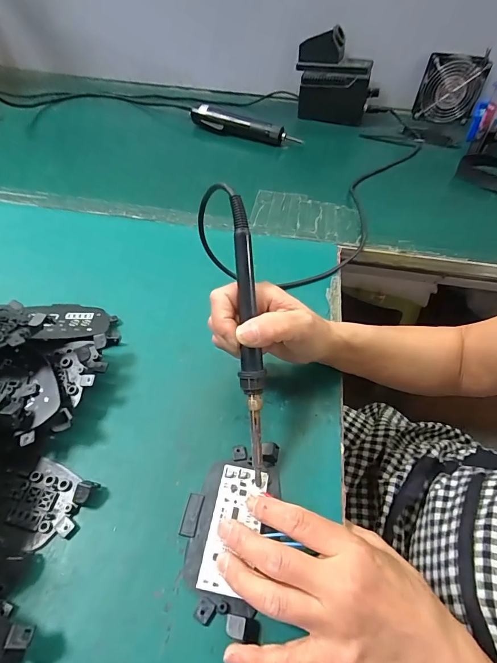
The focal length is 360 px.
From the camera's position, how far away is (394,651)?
0.673 feet

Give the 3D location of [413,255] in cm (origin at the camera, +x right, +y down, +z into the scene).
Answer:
(22.6, -10.4, 48.8)

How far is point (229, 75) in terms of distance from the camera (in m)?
1.248

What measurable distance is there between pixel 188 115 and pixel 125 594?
815 millimetres

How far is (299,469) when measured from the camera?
292 millimetres

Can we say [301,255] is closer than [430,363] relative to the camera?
No

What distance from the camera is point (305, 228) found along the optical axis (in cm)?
51.6

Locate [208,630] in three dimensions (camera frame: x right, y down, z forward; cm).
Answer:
(-2.5, 18.7, 22.2)

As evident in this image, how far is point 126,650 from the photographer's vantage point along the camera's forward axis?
0.216 metres

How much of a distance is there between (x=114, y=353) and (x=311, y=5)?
96.2cm

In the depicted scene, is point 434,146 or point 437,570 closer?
point 437,570

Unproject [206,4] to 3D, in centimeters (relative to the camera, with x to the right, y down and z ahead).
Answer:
(-11.2, -87.4, 95.0)

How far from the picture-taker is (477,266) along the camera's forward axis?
1.583 ft

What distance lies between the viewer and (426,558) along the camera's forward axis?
35.7 cm

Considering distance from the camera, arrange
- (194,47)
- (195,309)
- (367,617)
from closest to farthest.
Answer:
(367,617) → (195,309) → (194,47)

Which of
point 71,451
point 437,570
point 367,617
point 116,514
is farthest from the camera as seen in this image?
point 437,570

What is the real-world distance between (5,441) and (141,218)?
0.347 m

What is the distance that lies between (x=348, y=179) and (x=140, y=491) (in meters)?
0.781

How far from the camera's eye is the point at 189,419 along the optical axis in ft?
1.050

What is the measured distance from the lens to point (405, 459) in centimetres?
43.7

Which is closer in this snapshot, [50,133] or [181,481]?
[181,481]

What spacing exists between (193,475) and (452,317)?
78.5cm

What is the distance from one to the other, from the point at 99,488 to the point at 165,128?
2.504ft
